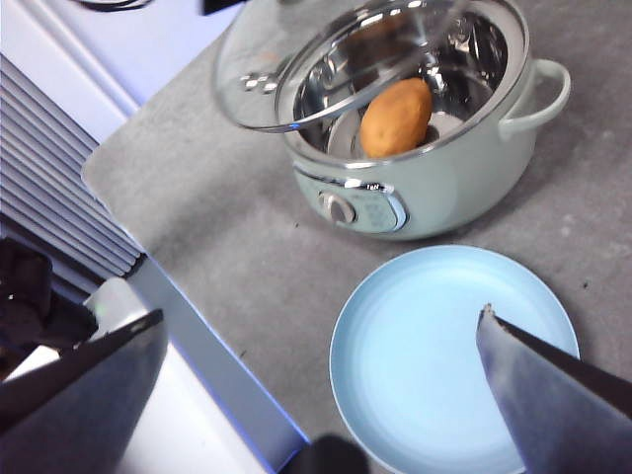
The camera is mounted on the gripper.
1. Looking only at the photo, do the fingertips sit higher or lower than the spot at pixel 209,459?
Higher.
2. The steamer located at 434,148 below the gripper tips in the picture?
No.
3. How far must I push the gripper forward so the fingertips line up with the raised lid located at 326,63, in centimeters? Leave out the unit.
41.0
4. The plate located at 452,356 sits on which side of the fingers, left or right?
right
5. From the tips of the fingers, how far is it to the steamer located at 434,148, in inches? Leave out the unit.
9.7
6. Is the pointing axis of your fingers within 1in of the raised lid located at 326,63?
No.
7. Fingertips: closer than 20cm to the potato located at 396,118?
No.
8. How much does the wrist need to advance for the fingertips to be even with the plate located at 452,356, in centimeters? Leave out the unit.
20.5
